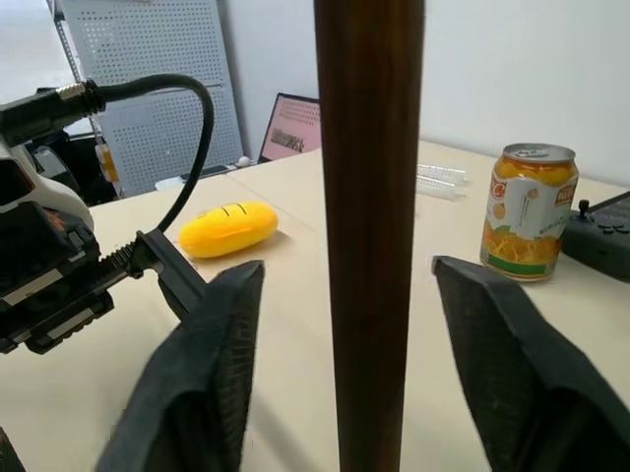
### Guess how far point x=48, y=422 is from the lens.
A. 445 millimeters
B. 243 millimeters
B

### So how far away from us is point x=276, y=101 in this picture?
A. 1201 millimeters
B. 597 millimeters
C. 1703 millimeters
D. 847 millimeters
A

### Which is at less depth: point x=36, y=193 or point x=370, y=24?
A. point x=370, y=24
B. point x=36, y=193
A

